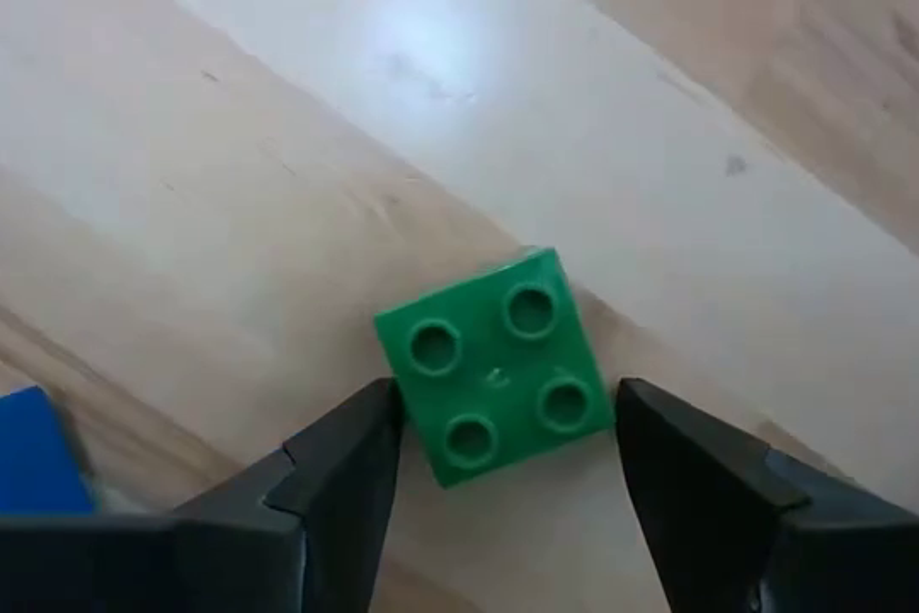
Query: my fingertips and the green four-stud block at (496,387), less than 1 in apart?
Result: yes
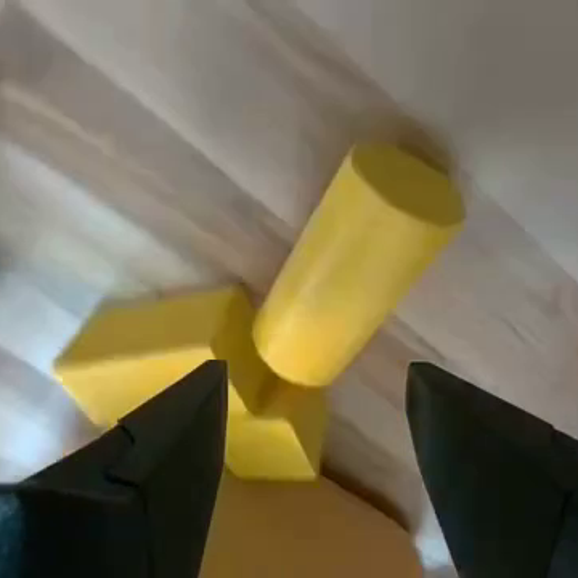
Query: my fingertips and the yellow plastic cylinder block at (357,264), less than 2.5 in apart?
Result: yes
